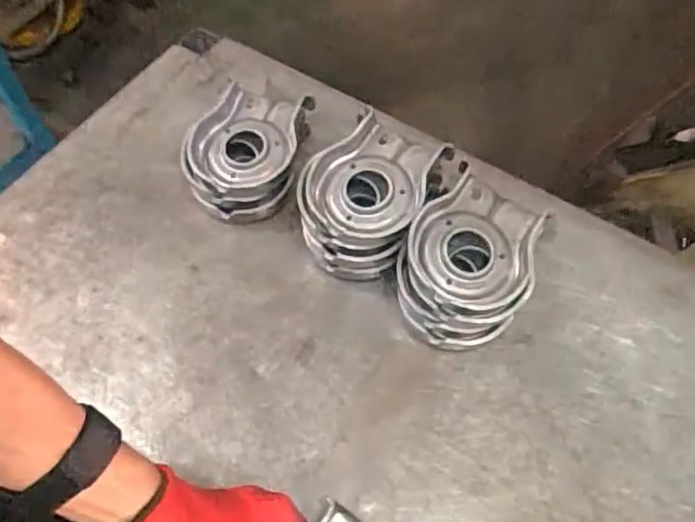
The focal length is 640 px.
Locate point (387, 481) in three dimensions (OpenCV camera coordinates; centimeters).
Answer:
(3.2, 17.5, 50.9)

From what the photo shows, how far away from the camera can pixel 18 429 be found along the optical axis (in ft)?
1.069

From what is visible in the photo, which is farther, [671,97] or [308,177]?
[671,97]

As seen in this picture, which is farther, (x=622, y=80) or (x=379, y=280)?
(x=622, y=80)

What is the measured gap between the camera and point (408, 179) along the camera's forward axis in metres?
0.578

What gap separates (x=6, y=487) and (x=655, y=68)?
165.2 centimetres

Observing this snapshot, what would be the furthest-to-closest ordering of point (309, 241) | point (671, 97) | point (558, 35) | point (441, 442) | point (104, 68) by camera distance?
1. point (104, 68)
2. point (558, 35)
3. point (671, 97)
4. point (309, 241)
5. point (441, 442)

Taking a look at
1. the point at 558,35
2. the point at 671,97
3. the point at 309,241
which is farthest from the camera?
the point at 558,35

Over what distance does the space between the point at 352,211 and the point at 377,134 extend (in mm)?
90

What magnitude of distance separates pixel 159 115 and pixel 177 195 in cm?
11.9

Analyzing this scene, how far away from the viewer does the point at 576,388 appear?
0.549 meters

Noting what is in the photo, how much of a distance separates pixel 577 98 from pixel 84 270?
1.439m

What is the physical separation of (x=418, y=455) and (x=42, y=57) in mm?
1873

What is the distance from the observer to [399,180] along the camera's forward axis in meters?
0.575

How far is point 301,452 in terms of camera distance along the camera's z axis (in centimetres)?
52.0

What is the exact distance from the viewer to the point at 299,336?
573 mm

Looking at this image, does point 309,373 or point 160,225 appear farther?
point 160,225

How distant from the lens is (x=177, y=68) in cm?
74.9

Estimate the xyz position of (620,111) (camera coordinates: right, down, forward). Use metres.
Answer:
(0.674, -0.370, 1.582)

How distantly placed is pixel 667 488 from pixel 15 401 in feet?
1.552

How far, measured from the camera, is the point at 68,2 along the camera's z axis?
1849 millimetres

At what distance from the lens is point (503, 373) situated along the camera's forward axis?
552mm

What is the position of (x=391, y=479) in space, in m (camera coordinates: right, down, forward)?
(0.035, 0.174, 0.510)
